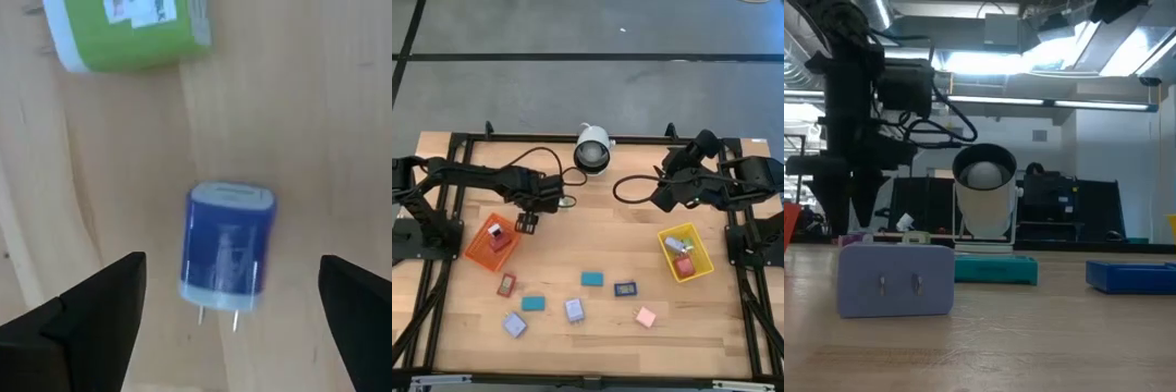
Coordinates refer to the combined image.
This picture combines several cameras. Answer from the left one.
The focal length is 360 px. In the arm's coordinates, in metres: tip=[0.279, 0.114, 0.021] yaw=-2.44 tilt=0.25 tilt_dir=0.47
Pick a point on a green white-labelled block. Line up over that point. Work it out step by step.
Green white-labelled block: pixel (128, 32)
Going straight down, the gripper lands at: (231, 269)
Offset right in the image ~ -0.027 m
Offset up in the image ~ 0.066 m
Image right, in the arm's axes = (cos(yaw), sin(yaw)) = (cos(-2.44), sin(-2.44)) = (-0.764, -0.645)
Image up, in the arm's axes = (-sin(yaw), cos(yaw)) = (0.645, -0.764)
Move = offset right * image right + offset up * image up = -0.027 * (-0.764, -0.645) + 0.066 * (0.645, -0.764) = (0.063, -0.033) m
Goal = tip + move = (0.279, 0.114) + (0.063, -0.033) = (0.342, 0.081) m
Distance to move = sqrt(0.063**2 + (-0.033)**2) = 0.071 m
Lined up to begin with (within 0.02 m)? 0.071 >= 0.02, so no
